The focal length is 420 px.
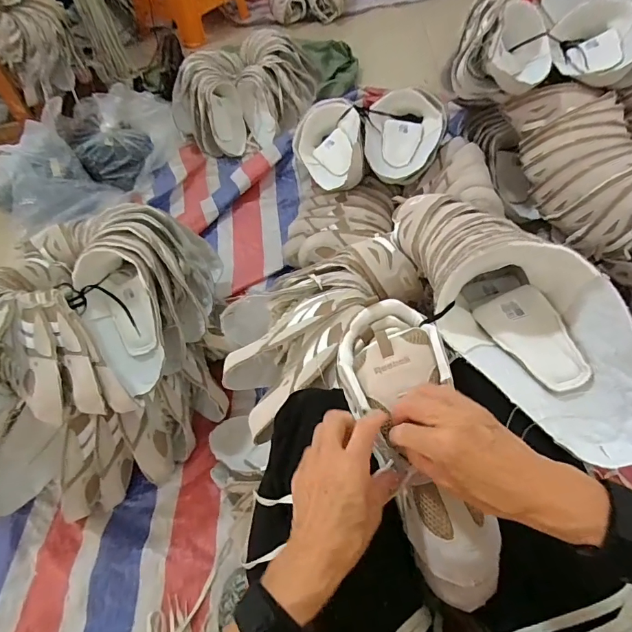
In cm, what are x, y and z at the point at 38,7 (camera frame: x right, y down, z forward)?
(-73.1, -81.2, 109.5)

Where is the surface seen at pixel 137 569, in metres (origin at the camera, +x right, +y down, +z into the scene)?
(-0.281, 0.399, 0.654)

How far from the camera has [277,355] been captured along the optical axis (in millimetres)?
630

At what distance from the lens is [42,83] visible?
3.812 ft

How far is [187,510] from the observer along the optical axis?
0.704m

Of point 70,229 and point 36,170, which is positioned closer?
point 70,229

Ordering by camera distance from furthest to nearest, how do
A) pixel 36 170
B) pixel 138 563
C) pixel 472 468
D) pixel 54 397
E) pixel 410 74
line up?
pixel 410 74 > pixel 36 170 > pixel 138 563 > pixel 54 397 > pixel 472 468

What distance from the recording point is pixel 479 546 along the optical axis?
13.40 inches

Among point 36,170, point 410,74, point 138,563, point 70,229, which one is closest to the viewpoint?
point 138,563

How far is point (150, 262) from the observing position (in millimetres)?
676

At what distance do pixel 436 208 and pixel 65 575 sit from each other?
82.3 centimetres

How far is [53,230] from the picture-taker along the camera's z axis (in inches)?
32.78

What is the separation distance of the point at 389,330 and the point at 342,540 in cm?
21.5

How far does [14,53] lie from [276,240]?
86.0 cm

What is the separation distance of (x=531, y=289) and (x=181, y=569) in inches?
25.88

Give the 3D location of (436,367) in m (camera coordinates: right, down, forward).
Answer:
(0.112, 0.048, 0.387)

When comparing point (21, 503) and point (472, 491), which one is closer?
point (472, 491)

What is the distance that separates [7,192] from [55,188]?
0.101 meters

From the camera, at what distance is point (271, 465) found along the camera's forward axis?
0.456 metres

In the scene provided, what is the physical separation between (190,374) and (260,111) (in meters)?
0.895

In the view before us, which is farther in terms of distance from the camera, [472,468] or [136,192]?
[136,192]

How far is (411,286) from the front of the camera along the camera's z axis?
0.644 m

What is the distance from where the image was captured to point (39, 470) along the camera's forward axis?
2.425ft
